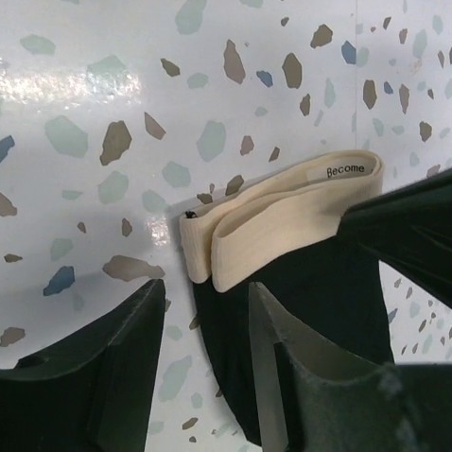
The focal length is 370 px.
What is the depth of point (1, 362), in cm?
15.4
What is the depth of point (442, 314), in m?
0.372
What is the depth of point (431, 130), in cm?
29.8
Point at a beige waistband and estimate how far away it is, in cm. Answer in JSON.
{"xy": [234, 234], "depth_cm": 18.0}
